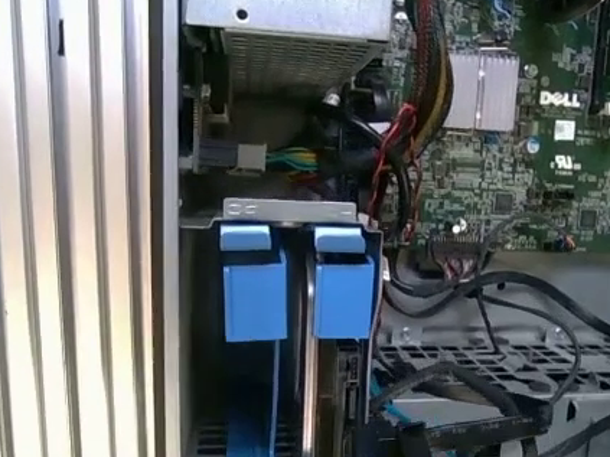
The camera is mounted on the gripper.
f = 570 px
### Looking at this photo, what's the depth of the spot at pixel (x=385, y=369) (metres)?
0.305 m.

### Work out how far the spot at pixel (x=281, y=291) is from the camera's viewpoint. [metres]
0.193 m.

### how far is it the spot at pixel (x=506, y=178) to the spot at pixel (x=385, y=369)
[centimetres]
13.6 cm.

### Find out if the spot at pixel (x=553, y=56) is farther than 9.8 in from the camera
Yes.

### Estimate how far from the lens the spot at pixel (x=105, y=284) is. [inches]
13.6 in.

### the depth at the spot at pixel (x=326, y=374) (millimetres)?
202 mm.

